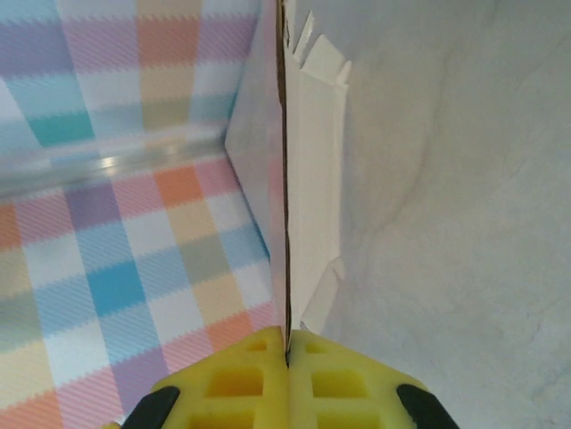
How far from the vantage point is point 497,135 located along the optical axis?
249 mm

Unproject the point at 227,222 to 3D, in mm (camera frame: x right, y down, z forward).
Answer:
(-118, 14, 779)

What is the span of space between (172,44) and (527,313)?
542mm

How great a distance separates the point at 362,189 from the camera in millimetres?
400

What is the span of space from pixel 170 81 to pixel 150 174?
24.3 cm

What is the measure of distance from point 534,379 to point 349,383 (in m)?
0.290

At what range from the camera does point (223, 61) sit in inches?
23.21

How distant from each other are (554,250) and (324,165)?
0.243 metres

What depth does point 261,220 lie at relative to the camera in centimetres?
70.9

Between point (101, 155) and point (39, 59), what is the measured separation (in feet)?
0.877

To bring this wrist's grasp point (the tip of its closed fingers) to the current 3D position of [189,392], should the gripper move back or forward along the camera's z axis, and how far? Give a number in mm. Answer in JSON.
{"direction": "back", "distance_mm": 31}

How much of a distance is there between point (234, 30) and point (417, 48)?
0.342 meters

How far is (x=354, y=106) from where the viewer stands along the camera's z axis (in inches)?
14.71

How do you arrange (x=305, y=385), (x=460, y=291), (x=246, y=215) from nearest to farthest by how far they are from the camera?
(x=305, y=385), (x=460, y=291), (x=246, y=215)

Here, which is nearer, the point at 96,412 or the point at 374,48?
the point at 374,48

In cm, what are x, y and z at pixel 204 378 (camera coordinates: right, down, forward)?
(-1.5, 3.2, 6.8)

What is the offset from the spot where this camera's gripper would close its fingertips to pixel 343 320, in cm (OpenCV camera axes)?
(9.1, 12.0, 42.6)

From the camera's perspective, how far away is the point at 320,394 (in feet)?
0.237

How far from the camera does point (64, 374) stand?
59.1 centimetres

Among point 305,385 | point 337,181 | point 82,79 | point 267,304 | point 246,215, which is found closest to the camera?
point 305,385

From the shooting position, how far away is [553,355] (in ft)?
0.837

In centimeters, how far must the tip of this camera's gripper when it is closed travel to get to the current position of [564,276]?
23.7

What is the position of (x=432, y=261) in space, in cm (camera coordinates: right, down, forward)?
(14.5, 4.4, 33.5)

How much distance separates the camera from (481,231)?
0.281 m

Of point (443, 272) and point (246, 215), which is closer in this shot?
point (443, 272)

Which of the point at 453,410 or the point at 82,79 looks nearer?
the point at 453,410

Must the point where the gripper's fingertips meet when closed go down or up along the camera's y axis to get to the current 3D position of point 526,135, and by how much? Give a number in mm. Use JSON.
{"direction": "up", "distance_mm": 89}
